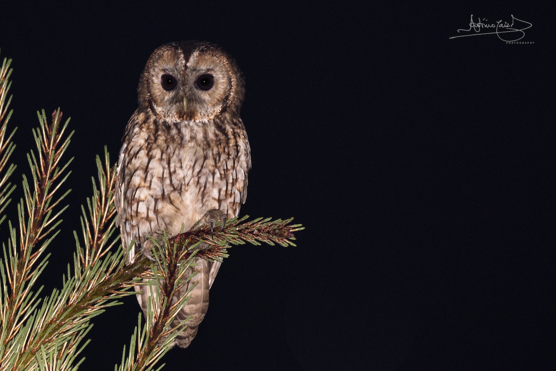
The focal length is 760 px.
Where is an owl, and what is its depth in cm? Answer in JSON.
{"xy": [184, 159], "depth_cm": 89.1}
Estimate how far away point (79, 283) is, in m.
0.637
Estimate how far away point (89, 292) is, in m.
0.625
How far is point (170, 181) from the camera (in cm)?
89.0
